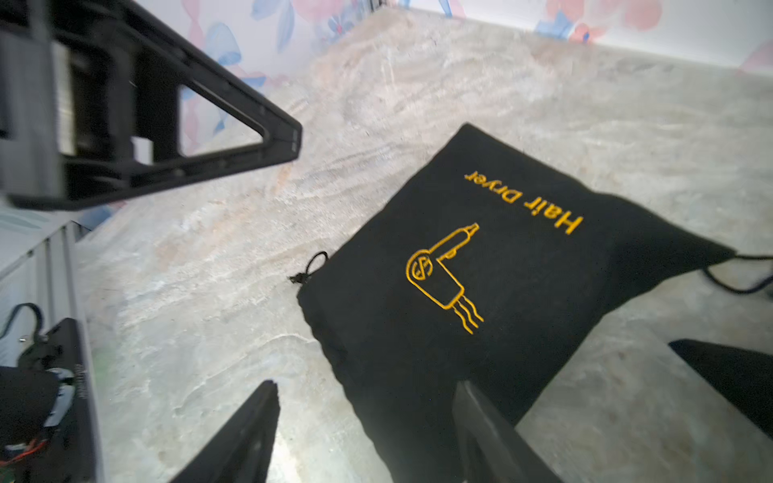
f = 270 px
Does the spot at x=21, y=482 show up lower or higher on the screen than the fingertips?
lower
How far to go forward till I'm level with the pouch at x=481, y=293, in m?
0.128
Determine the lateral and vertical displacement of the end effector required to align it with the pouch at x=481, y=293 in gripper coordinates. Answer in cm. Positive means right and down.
(9.5, 5.3)
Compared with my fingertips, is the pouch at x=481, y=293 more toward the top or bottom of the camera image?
top
